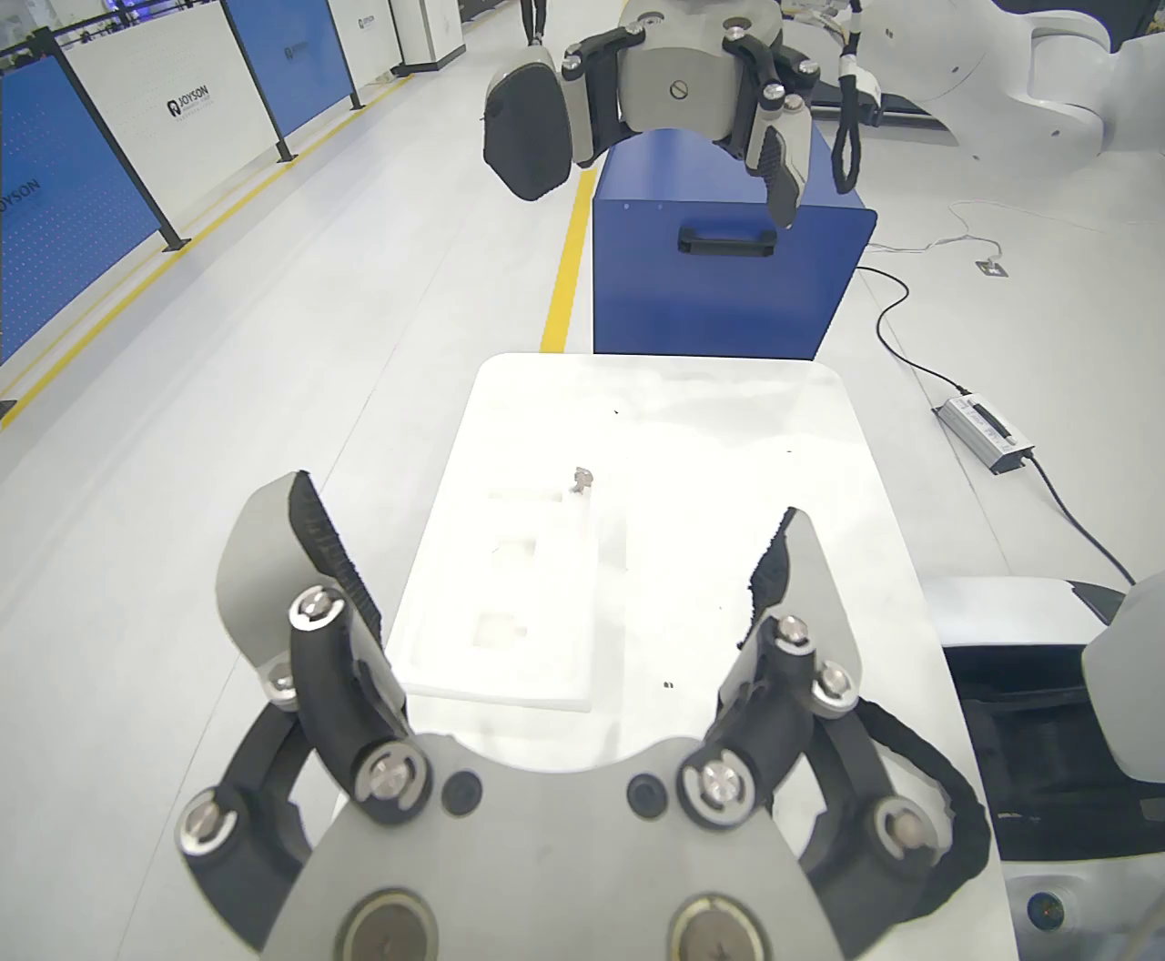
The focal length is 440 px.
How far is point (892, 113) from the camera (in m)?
2.997
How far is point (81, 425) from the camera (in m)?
1.666
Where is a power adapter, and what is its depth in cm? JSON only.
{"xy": [977, 421], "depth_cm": 128.4}
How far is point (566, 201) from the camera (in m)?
2.474
